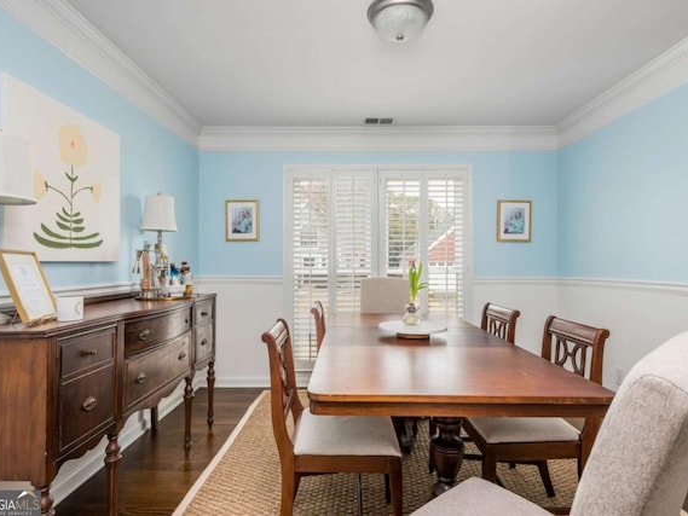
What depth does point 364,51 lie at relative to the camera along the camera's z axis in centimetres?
259

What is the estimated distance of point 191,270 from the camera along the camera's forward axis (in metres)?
4.00

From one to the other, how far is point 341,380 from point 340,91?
2.45 meters

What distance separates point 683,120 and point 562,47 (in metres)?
0.87

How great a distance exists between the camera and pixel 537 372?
1502 mm

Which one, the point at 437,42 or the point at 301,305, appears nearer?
the point at 437,42

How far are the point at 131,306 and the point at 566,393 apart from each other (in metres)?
2.02

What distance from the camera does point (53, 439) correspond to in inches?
54.6

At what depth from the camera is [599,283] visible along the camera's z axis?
3.44 meters

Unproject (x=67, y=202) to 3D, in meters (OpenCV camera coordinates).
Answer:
(-1.45, -0.29, 2.26)

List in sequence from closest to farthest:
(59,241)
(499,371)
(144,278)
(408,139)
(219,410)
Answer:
1. (499,371)
2. (59,241)
3. (144,278)
4. (219,410)
5. (408,139)

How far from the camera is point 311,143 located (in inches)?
164

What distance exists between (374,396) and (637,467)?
70 cm

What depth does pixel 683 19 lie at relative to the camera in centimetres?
227

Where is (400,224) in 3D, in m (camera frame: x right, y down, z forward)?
(0.55, -0.33, 4.14)

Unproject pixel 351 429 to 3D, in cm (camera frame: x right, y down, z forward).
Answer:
(3, 69, 171)

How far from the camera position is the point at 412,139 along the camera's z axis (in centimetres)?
413

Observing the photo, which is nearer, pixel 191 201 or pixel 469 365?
pixel 469 365

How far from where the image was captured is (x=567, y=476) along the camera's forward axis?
7.78 feet

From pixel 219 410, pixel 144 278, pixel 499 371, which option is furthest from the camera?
pixel 219 410

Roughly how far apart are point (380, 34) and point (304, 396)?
2.94 meters

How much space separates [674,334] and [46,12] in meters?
3.92
